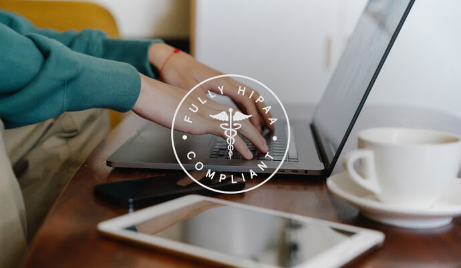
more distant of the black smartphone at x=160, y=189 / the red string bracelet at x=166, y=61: the red string bracelet
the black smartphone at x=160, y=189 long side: 134 mm
